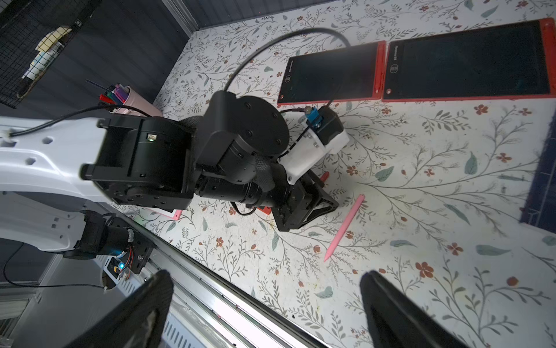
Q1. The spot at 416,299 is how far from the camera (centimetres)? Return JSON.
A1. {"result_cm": 25.3}

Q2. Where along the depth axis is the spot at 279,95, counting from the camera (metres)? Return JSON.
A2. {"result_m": 0.475}

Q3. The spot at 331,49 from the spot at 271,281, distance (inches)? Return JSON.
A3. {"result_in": 19.3}

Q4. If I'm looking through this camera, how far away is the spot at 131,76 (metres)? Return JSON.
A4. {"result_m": 0.695}

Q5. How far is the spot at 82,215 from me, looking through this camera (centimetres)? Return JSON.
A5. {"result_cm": 40.4}

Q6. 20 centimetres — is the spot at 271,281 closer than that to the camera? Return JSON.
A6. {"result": false}

